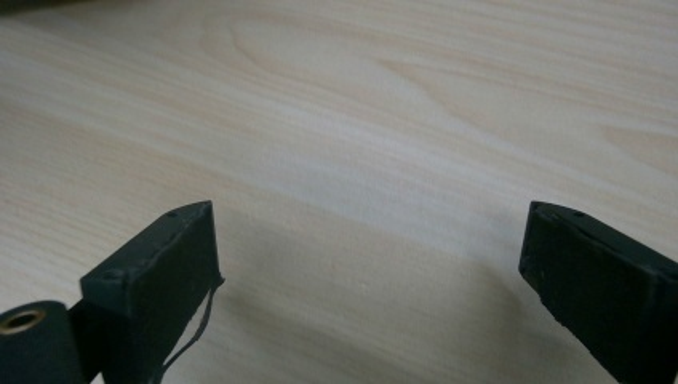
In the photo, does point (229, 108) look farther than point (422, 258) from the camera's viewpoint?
Yes

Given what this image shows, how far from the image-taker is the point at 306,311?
0.10m

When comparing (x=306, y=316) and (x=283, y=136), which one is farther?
(x=283, y=136)

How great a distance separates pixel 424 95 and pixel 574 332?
0.308 feet

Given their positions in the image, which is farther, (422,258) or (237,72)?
(237,72)

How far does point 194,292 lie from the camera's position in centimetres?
7.8

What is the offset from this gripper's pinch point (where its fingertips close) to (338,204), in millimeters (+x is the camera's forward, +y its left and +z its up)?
(4, 9, 5)

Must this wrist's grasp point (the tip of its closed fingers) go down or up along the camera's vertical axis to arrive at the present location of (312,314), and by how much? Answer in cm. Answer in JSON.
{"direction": "down", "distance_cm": 2.7}

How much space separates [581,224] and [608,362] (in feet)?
0.09

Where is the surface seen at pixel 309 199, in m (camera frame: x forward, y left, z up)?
(0.117, 0.010, -0.002)

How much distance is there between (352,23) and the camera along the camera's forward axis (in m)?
0.15

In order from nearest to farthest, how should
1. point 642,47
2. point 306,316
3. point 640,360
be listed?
1. point 640,360
2. point 306,316
3. point 642,47

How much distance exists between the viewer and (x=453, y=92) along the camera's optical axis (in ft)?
0.45

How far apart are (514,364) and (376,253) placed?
0.05m

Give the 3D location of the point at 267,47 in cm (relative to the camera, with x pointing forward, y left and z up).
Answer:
(14.8, 3.0, 6.2)

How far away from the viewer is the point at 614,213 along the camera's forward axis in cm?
11.4

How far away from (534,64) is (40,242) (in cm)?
19.3

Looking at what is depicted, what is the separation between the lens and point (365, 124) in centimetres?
13.0

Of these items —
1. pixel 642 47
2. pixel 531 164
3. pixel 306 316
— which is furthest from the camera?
pixel 642 47

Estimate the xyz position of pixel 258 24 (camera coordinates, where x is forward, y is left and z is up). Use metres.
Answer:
(0.154, 0.035, 0.075)

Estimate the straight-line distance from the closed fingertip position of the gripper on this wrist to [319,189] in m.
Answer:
0.02

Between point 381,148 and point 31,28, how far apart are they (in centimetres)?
16.6

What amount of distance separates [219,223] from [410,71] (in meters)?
0.10

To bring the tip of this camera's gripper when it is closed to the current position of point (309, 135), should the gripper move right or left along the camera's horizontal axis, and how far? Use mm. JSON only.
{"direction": "left", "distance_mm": 19}

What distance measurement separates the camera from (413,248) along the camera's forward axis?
110 mm

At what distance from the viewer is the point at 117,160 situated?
0.410 feet

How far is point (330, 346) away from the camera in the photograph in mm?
98
